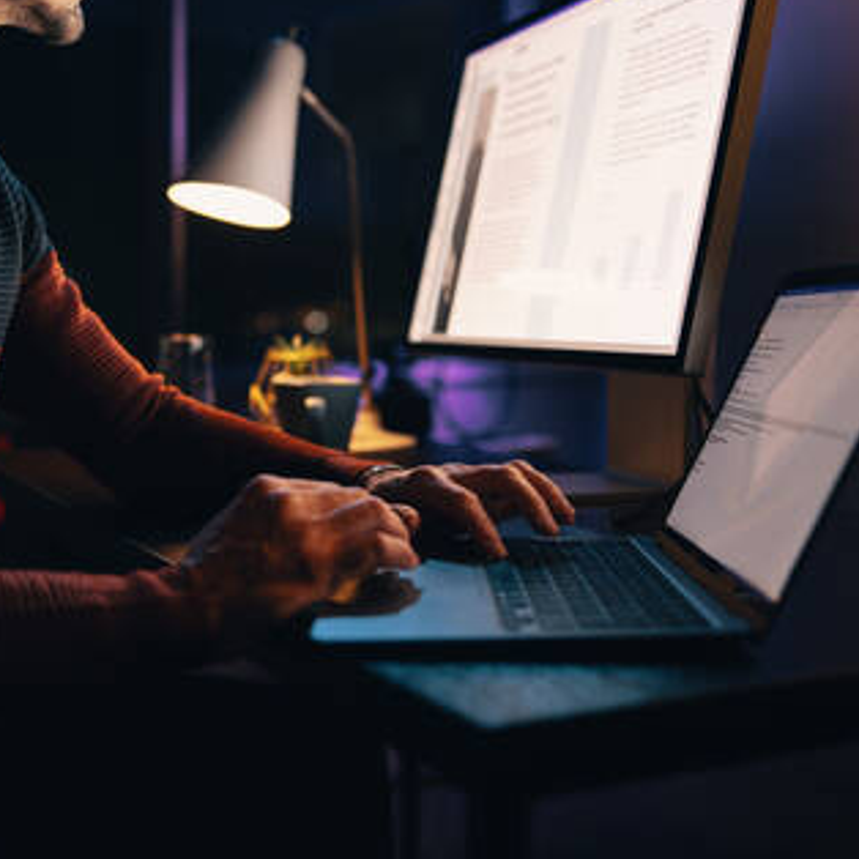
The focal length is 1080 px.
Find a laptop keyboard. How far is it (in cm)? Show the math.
Location: (586, 589)
Opposite edges: (488, 578), (701, 614)
Size in the image = sqrt((701 - 488)^2 + (614 - 578)^2) = 216 px
Physical size ≈ 11.4 cm
Distance from the camera = focal length * physical size / size in the image = 1080 * 11.4 / 216 = 57.0 cm
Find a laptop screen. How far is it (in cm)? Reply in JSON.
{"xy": [797, 419], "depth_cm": 59.0}
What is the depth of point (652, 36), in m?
0.845
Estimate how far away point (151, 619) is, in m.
0.510
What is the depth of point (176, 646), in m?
0.509
